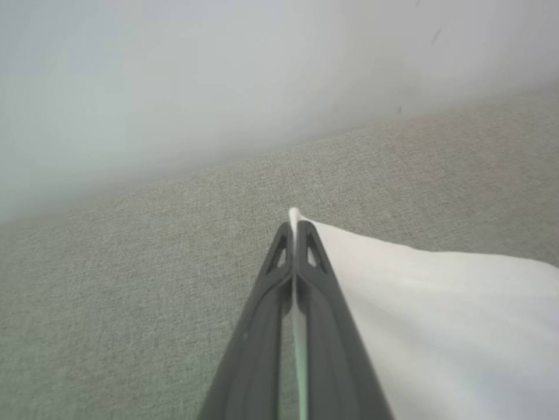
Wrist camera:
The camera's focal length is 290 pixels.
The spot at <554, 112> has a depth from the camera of 19.9 centimeters.
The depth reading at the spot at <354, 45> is 29.4 centimeters.
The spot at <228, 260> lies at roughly 15.2 centimeters from the camera.
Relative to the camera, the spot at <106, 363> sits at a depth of 12.7 centimeters.
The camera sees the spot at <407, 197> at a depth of 16.2 centimeters.
